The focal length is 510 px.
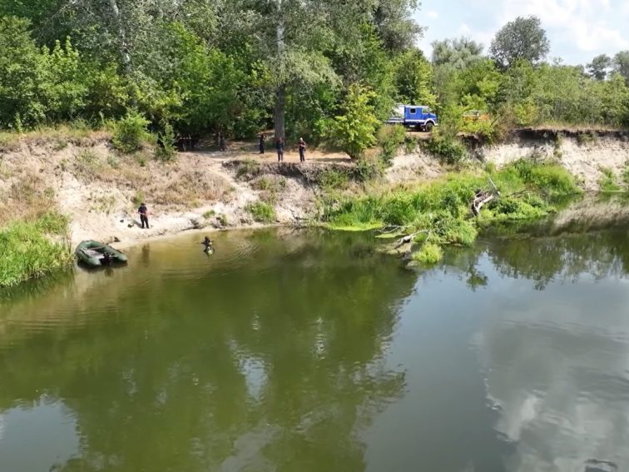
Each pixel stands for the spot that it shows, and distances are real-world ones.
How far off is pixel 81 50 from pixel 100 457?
1237 inches

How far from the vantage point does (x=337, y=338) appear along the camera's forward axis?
17.1 m

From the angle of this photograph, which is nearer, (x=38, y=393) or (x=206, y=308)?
(x=38, y=393)

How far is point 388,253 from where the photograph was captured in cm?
2565

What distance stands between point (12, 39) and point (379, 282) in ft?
84.0

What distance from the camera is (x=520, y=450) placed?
37.4 ft

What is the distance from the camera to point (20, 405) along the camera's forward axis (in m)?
14.1

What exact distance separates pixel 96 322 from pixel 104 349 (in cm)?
215

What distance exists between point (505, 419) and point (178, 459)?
7.82 meters

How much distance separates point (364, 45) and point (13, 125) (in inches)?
962

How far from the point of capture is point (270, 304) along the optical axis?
65.2 ft

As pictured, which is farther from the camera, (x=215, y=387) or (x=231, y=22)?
(x=231, y=22)

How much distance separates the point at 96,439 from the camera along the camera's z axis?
1251 cm

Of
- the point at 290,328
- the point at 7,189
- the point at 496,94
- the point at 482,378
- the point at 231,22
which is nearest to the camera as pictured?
the point at 482,378

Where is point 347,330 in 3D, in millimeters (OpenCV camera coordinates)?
(1148, 3250, 17681)

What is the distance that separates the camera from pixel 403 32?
4788 cm

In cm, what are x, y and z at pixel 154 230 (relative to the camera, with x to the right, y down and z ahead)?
(-894, -33, 2936)

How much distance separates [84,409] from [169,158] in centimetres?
2143

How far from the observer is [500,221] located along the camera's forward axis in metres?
31.5

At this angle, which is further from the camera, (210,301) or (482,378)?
(210,301)

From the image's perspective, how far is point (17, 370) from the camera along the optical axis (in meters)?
15.8

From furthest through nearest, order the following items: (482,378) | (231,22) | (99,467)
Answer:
1. (231,22)
2. (482,378)
3. (99,467)

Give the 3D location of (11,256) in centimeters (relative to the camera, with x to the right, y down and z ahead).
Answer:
(-1266, 87, 2230)
